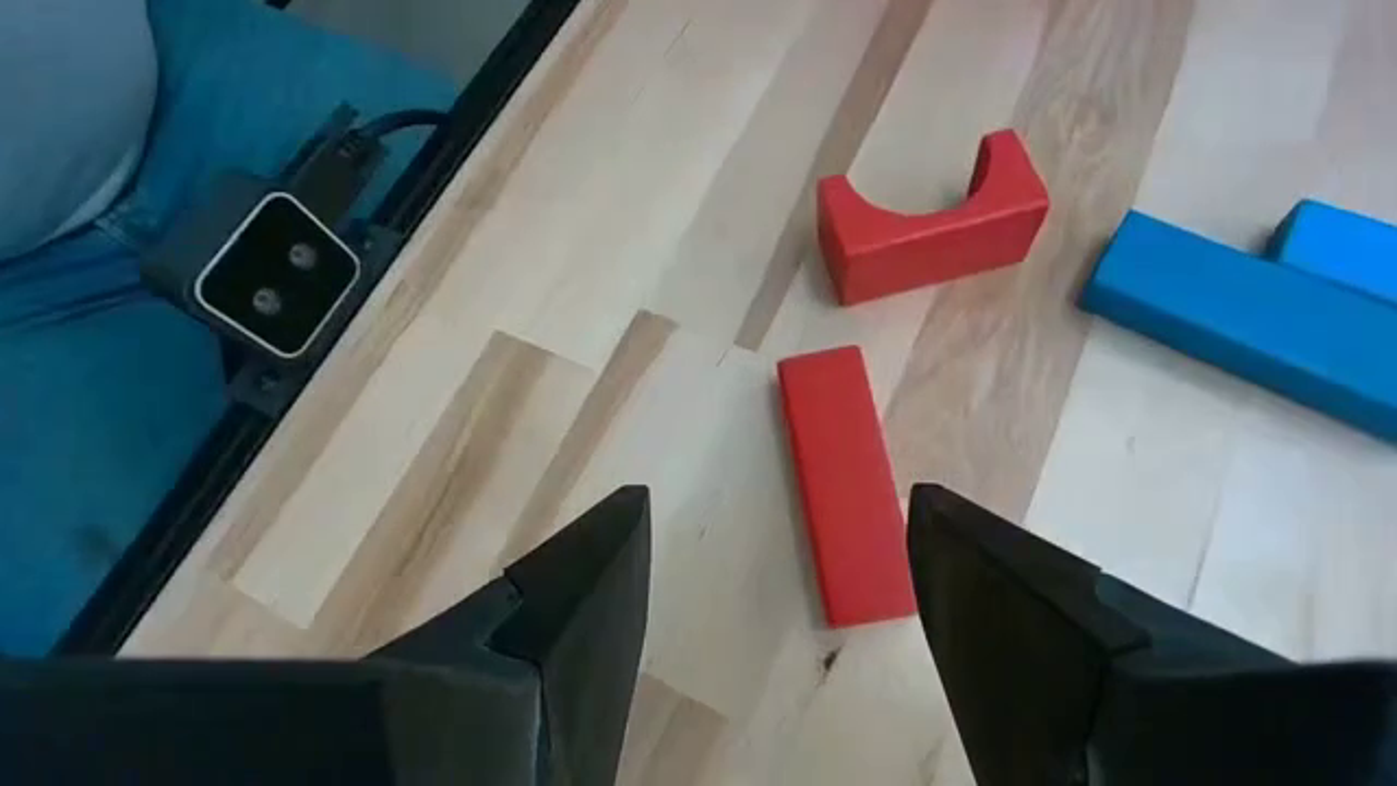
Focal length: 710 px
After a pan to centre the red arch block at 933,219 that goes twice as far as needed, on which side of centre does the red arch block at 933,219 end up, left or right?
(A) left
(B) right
(A)
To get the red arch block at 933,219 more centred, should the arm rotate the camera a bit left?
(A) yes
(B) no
(B)
